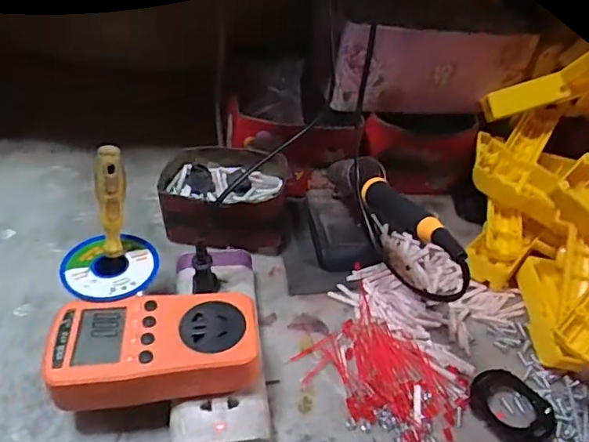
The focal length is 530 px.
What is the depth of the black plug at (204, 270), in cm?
39.8
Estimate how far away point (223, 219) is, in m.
0.473
